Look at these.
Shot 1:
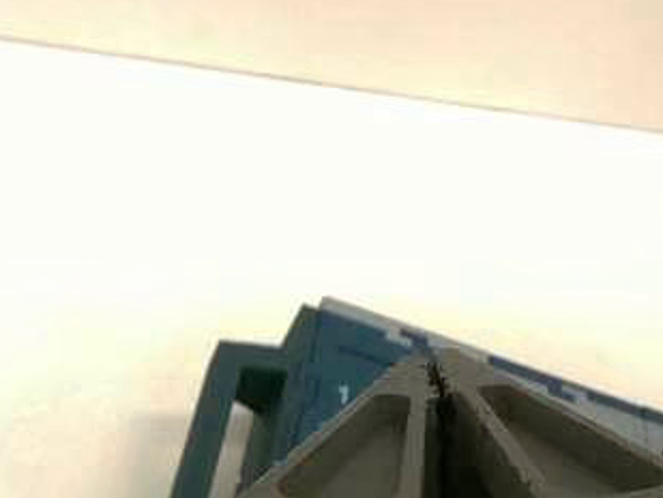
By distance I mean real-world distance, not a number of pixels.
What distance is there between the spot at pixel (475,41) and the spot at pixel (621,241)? Looks like 209 millimetres.
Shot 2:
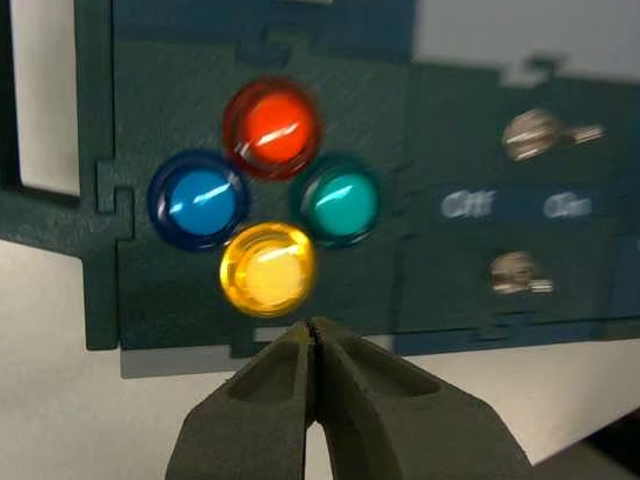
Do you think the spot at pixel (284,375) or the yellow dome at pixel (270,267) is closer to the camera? The spot at pixel (284,375) is closer to the camera.
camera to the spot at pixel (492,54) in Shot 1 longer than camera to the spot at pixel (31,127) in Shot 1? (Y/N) Y
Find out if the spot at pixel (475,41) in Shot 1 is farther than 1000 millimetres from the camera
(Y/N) N
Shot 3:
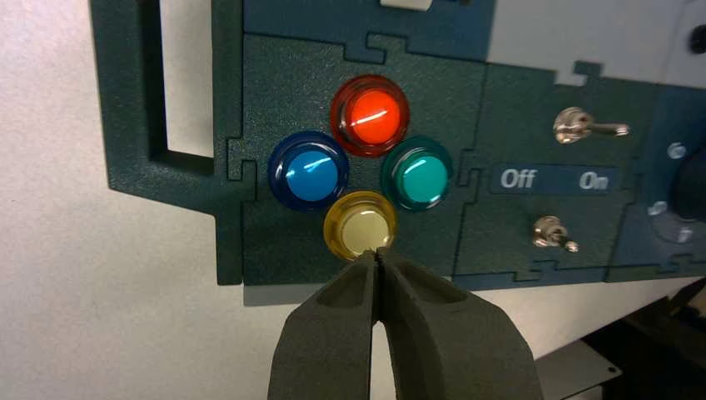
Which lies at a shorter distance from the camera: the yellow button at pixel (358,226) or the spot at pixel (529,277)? That would be the yellow button at pixel (358,226).
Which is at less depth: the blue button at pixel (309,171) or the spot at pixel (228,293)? The blue button at pixel (309,171) is the nearer one.
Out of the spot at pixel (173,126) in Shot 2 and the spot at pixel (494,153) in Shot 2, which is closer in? It's the spot at pixel (173,126) in Shot 2.
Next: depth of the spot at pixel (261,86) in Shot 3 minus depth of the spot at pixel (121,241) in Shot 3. -86 millimetres, approximately.
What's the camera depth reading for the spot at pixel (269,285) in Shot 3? About 156 millimetres.
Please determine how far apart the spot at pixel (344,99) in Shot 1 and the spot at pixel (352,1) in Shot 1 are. I get 89 millimetres.
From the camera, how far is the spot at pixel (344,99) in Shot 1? About 770 millimetres from the camera.
